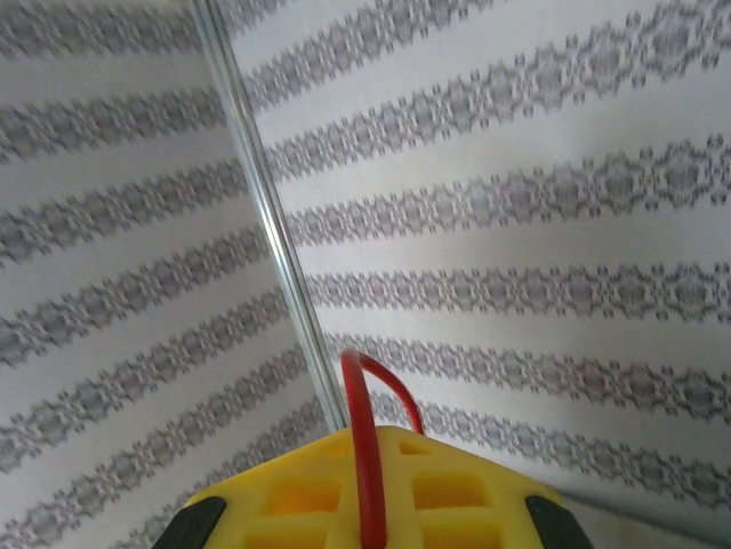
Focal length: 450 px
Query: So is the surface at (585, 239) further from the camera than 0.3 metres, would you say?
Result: Yes
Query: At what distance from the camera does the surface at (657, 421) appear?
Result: The depth of the surface at (657, 421) is 0.584 metres.
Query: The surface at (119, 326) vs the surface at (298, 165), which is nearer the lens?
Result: When the surface at (119, 326) and the surface at (298, 165) are compared by distance to the camera, the closer is the surface at (119, 326).
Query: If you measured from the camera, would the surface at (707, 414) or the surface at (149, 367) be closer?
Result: Of the two, the surface at (707, 414) and the surface at (149, 367), the one nearest the camera is the surface at (707, 414).
